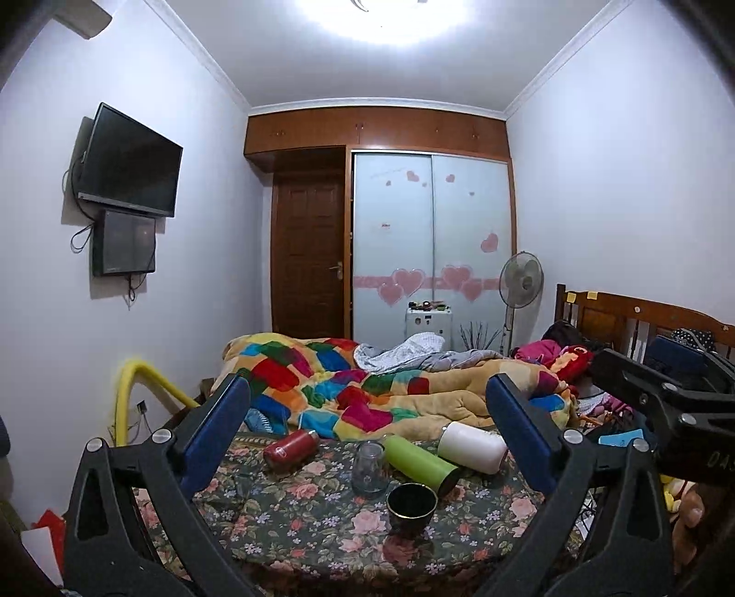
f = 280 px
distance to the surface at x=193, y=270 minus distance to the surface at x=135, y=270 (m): 0.66
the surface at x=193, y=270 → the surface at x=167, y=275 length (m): 0.30
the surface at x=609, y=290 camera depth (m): 1.13
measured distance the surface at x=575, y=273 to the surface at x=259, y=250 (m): 2.93
